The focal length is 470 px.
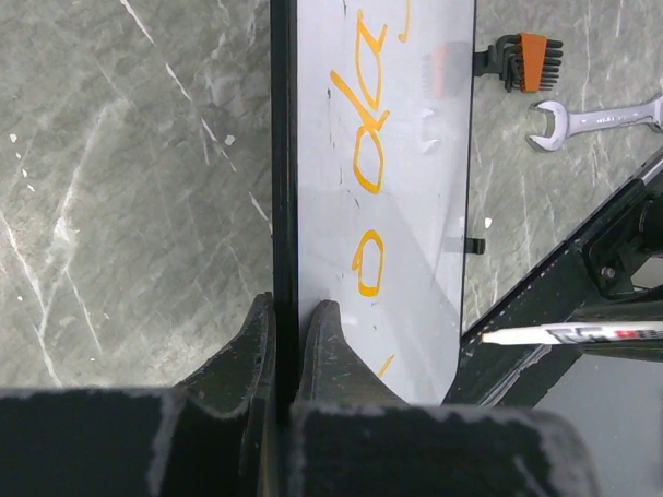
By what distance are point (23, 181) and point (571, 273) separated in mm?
483

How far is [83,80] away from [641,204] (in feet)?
1.766

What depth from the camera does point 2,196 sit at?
26.8cm

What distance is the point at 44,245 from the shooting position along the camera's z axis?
0.280m

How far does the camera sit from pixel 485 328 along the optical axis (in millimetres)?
444

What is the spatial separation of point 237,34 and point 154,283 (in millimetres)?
176

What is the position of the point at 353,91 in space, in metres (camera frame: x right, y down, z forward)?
(0.007, -0.054, 0.161)

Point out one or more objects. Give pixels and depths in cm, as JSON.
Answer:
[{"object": "wrench", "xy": [603, 118], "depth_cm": 47.9}]

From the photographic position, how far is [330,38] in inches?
5.59

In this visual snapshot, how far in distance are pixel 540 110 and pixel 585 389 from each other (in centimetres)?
30.5

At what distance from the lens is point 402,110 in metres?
0.212

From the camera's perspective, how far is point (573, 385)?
508 millimetres

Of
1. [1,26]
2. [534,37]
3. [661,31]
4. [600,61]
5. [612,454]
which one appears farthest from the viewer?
[612,454]

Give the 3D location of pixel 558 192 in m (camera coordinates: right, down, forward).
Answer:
(0.224, -0.055, 0.468)

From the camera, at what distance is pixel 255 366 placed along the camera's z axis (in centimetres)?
9.1

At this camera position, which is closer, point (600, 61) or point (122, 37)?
point (122, 37)

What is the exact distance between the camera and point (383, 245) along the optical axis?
0.201 m

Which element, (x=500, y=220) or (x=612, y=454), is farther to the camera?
(x=612, y=454)
